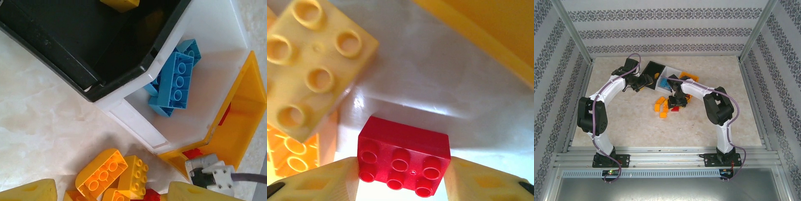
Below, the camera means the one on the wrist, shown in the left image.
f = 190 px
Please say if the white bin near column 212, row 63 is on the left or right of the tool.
right
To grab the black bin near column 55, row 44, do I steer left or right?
left
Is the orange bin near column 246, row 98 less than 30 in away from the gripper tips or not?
yes
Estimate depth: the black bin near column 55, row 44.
6.0 in
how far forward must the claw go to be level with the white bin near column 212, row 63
8.0 in
